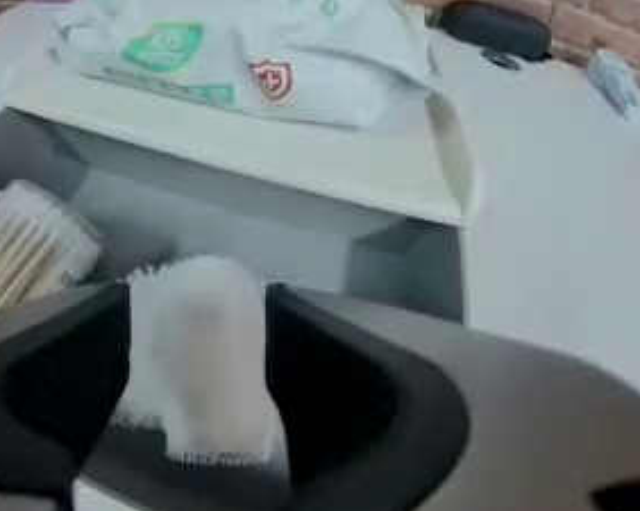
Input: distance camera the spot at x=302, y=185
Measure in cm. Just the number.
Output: 13.9
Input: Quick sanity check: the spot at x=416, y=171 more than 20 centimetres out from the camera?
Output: nope
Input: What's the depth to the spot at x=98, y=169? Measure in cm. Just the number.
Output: 17.9
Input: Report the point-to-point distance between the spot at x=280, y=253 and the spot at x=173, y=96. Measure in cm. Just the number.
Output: 10.0
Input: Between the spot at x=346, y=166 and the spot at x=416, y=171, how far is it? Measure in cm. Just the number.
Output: 3.0
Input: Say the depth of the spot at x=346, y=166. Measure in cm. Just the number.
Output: 14.2
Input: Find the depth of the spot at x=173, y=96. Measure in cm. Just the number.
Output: 13.3
